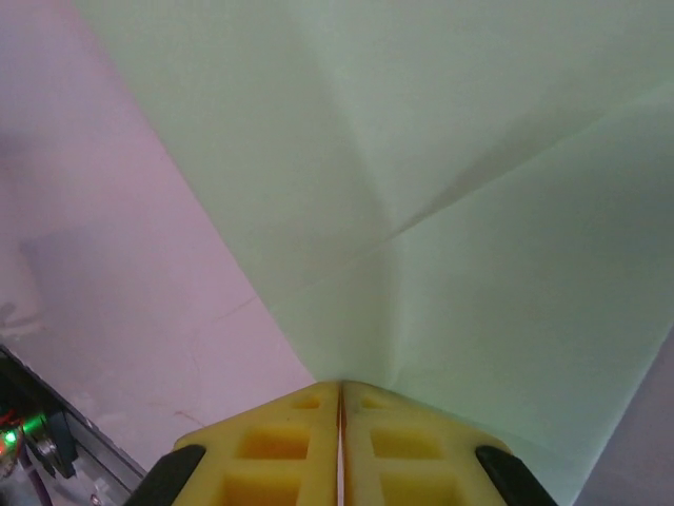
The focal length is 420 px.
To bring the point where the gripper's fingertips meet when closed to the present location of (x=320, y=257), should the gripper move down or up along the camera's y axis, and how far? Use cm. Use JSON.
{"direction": "up", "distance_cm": 3.3}

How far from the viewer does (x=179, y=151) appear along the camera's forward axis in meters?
0.10

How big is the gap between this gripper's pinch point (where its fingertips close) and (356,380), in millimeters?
6

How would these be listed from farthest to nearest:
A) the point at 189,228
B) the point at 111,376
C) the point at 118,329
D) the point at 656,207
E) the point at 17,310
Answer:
the point at 17,310, the point at 111,376, the point at 118,329, the point at 189,228, the point at 656,207

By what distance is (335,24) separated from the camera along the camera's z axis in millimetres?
69

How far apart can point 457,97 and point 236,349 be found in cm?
9.2

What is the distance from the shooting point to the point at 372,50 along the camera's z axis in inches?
2.65

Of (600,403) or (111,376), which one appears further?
(111,376)

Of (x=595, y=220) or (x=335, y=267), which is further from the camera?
(x=335, y=267)

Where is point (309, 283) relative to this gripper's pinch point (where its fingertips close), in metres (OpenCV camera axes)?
(-0.007, -0.027, 0.001)

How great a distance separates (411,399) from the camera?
89 millimetres

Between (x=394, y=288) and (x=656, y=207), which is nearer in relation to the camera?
(x=656, y=207)

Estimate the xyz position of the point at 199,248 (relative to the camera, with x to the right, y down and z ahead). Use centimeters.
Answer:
(-3.8, -0.1, 11.5)

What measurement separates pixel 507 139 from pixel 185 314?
4.27 inches

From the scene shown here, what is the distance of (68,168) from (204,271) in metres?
0.07

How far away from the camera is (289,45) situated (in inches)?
2.99

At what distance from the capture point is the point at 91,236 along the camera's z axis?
153mm

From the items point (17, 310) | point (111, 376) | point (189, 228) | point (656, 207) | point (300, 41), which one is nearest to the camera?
point (656, 207)

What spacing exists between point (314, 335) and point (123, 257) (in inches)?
3.28

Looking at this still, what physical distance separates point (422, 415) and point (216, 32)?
0.09 m

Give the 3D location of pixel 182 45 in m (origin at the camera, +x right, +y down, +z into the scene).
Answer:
(-0.034, -0.046, 0.092)

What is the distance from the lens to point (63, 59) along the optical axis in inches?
4.81

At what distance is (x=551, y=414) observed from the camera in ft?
0.23

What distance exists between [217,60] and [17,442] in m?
0.35

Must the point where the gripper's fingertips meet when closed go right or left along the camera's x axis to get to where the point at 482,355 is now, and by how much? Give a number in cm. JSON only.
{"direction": "right", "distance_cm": 2.6}

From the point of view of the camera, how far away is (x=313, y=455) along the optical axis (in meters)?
0.06

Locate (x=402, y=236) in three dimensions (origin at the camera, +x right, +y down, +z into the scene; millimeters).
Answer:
(12, -3, 76)
